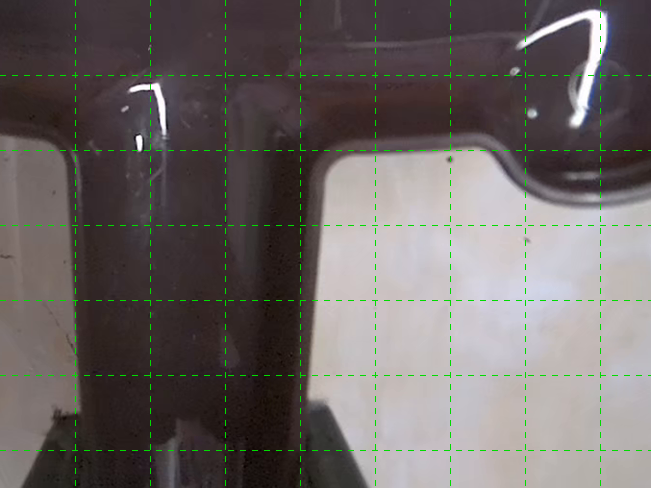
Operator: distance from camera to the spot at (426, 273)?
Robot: 0.135m.
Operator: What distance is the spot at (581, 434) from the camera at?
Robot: 0.159m.
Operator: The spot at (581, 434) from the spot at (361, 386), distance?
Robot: 0.046m.
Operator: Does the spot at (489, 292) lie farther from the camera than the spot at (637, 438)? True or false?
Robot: False.
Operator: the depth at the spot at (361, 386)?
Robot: 0.149m.
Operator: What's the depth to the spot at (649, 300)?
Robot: 0.142m.
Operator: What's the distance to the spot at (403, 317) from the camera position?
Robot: 0.140m.
